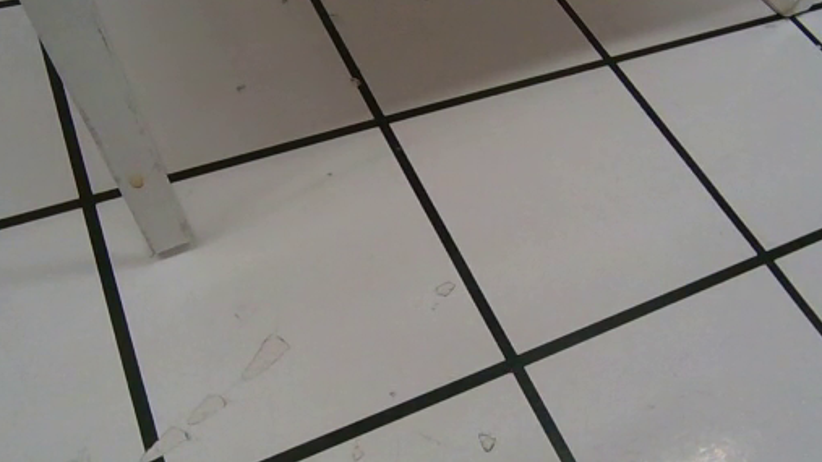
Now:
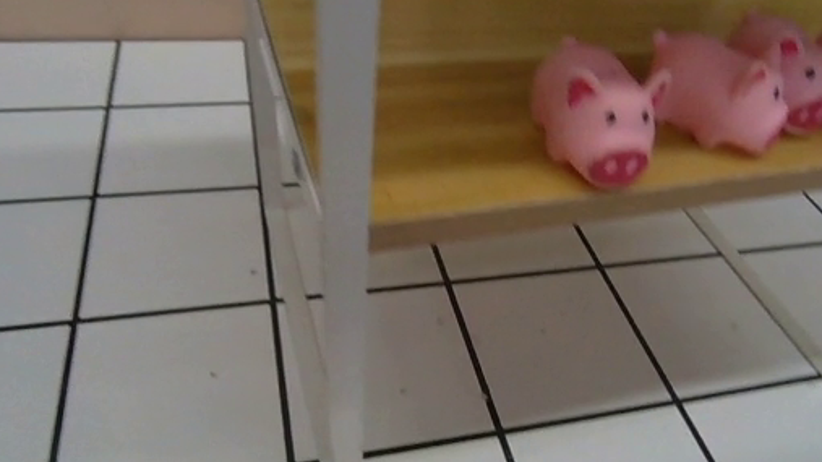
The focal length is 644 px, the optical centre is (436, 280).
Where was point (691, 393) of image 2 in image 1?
[626, 49]
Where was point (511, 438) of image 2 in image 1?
[397, 127]
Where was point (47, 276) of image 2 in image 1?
out of view
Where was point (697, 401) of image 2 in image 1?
[635, 58]
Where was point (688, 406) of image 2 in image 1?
[623, 64]
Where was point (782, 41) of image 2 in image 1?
out of view
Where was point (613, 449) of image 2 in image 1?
[534, 124]
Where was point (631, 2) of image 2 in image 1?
out of view
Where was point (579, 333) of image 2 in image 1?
out of view
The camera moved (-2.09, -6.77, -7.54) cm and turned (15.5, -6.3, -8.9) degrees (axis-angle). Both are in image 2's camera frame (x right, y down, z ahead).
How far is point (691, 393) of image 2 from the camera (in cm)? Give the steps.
Match in image 1: (626, 49)
Lens distortion: small
Without the rotation = (626, 49) rotated by (-15.5, 6.3, 8.9) degrees = (714, 263)
Parallax in y = 263 - 393 = -130 px
Pixels from centre = 263 - 280 = -17 px
Depth = (focal length · move down - pixels from centre · move ahead) / parallax = (644 · (-6.77) - (-17) · (-7.54)) / (-130) = (-4359.88 - 128.18) / (-130) = -4488.06 / (-130) = 34.5 cm
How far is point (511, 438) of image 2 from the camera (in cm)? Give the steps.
Match in image 1: (397, 127)
Lens distortion: small
Without the rotation = (397, 127) rotated by (-15.5, 6.3, 8.9) degrees = (478, 305)
Parallax in y = 305 - 438 = -133 px
Pixels from centre = 305 - 280 = 25 px
Depth = (focal length · move down - pixels from centre · move ahead) / parallax = (644 · (-6.77) - 25 · (-7.54)) / (-133) = (-4359.88 - (-188.5)) / (-133) = -4171.38 / (-133) = 31.4 cm
